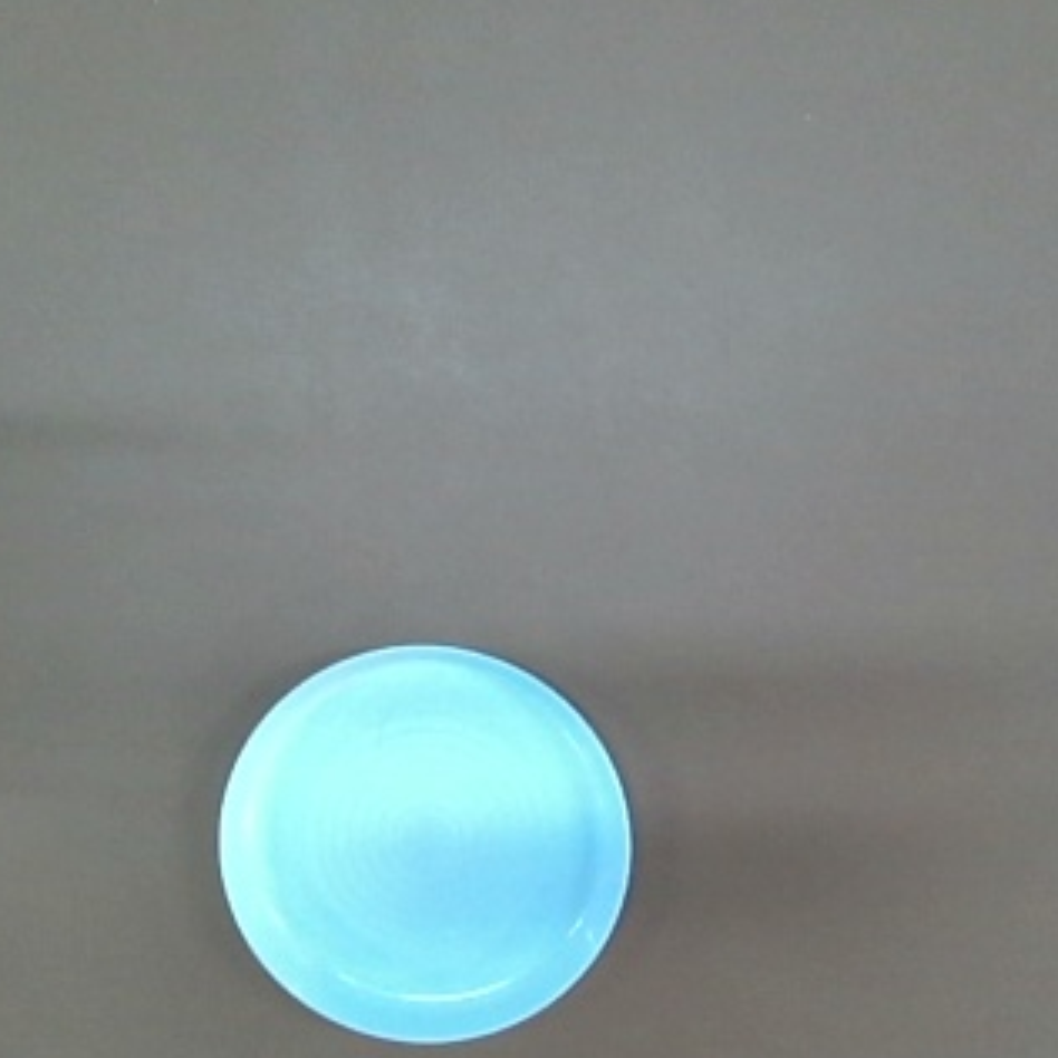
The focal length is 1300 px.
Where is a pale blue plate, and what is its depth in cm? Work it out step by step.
Position in the image: (426, 818)
Endpoints: (282, 702), (568, 988)
Span in pixels = √((568 − 282)² + (988 − 702)²) = 404 px
True span ≈ 18.7 cm
Depth = focal length × true span / span in pixels = 1300 × 18.7 / 404 = 60.2 cm
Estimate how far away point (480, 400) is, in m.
0.582
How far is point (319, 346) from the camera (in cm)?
57.8
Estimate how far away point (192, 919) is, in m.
0.612
